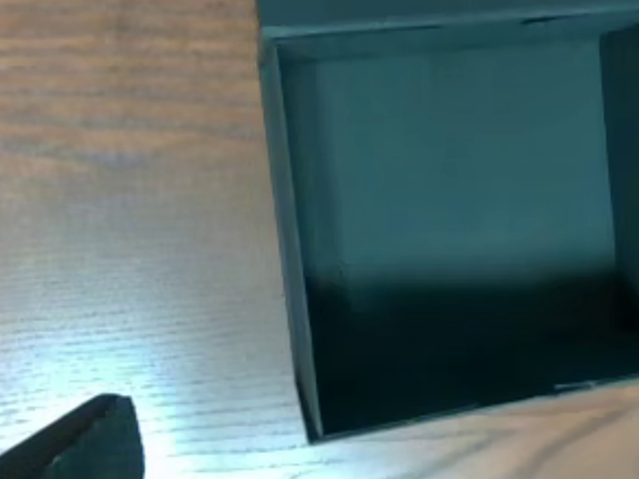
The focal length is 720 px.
**What depth does the camera see pixel 534,370 at? Answer in a sentence.**
Pixel 534,370 sits 14.9 inches from the camera.

**In this image, is pixel 433,135 over 20 inches away from the camera?**
no

**Estimate how far from the lens pixel 486,321 is. Answer in a sentence.**
The range from the camera to pixel 486,321 is 16.3 inches.

